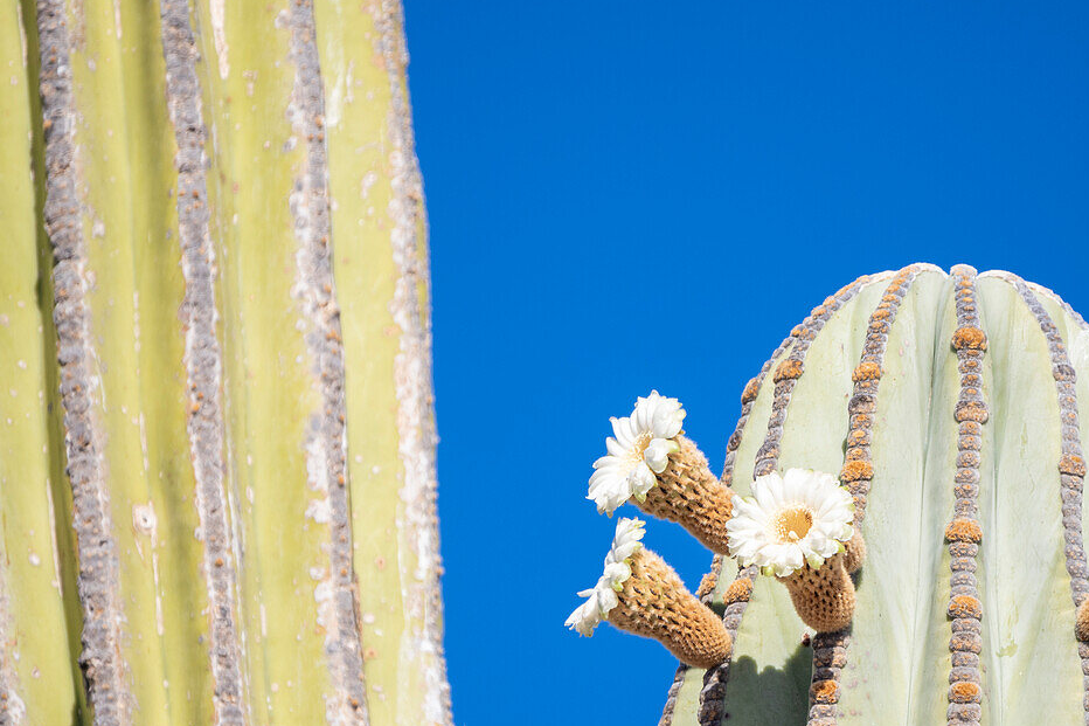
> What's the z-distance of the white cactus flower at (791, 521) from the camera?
43.4 in.
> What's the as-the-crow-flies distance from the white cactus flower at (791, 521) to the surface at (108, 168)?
16.3 in.
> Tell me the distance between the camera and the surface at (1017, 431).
49.8 in.
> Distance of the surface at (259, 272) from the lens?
44.6 in.
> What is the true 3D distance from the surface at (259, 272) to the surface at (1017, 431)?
18.6 in.
